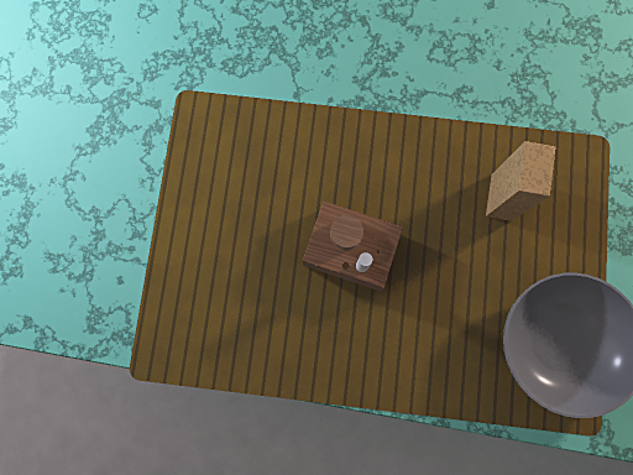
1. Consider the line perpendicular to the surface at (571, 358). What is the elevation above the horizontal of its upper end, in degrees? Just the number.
90
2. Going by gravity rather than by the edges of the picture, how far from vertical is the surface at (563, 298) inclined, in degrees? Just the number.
52
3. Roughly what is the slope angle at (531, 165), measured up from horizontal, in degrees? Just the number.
0
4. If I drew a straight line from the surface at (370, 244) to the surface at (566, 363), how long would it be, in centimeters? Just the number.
29.3
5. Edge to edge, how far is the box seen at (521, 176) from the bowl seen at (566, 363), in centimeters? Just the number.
8.3
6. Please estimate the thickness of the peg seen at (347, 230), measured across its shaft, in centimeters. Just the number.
4.0
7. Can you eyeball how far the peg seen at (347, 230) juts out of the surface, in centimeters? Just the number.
2.0
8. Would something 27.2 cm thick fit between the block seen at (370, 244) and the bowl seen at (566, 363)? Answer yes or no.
no
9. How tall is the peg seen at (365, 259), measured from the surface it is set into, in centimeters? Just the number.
5.7
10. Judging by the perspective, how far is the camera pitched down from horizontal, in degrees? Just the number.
79
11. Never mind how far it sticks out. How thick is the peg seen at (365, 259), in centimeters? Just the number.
1.6
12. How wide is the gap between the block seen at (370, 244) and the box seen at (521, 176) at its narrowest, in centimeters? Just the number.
11.9
